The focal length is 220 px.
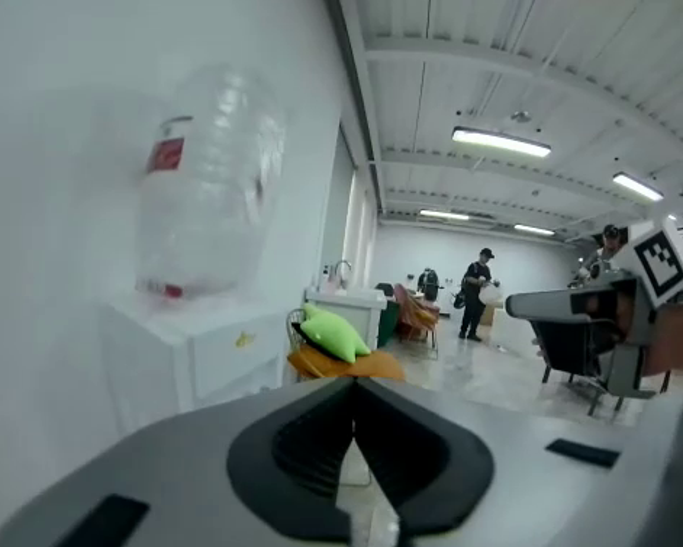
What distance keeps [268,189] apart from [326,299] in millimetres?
1006

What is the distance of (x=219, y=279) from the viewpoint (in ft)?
1.195

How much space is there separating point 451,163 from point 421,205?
1686mm

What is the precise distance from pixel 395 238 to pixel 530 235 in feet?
11.593

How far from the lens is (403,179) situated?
4030mm

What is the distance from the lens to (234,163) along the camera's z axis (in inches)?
13.35

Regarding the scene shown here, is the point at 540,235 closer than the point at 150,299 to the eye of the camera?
No

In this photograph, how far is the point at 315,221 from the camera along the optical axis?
144.3 cm

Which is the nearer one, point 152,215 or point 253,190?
point 152,215

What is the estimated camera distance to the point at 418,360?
248.9 cm

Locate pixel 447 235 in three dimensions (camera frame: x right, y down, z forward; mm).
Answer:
(2474, -890, 4768)

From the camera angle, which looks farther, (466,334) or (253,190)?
(466,334)

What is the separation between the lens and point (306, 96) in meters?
1.029

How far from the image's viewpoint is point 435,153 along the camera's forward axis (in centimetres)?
295.7

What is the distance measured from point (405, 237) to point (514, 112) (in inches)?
133.48

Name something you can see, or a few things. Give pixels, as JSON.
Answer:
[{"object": "clear water bottle", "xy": [209, 184]}]

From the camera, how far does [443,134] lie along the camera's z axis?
2459 mm

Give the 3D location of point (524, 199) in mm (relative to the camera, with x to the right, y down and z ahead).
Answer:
(3796, -1560, 3617)
